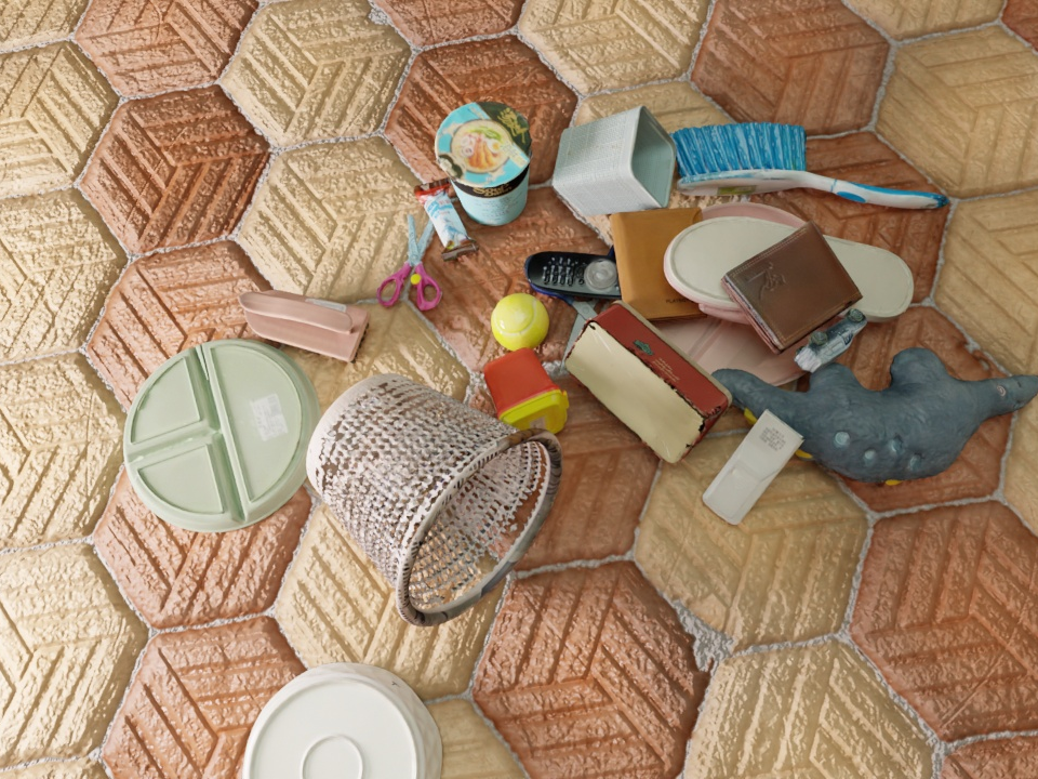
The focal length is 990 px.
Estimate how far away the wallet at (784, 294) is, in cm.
102.5
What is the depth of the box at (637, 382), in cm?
104.8
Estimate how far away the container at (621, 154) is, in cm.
113.2
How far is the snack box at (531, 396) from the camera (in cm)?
107.0
